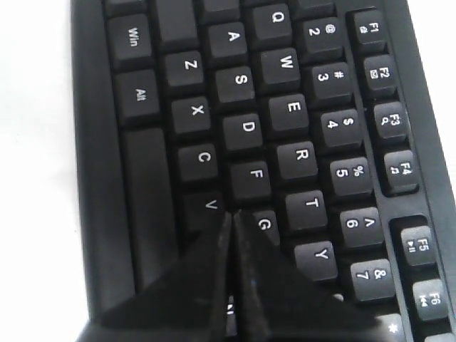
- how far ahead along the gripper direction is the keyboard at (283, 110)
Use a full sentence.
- Along the tool axis, the keyboard at (283, 110) sits beyond the tool tip by 1.3 in.
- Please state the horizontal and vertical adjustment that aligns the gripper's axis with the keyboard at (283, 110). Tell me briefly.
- It's 0.8 in right and 1.7 in up.
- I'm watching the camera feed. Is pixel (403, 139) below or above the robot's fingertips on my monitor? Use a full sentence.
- In the picture, pixel (403, 139) is above the robot's fingertips.
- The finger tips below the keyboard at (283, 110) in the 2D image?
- Yes.
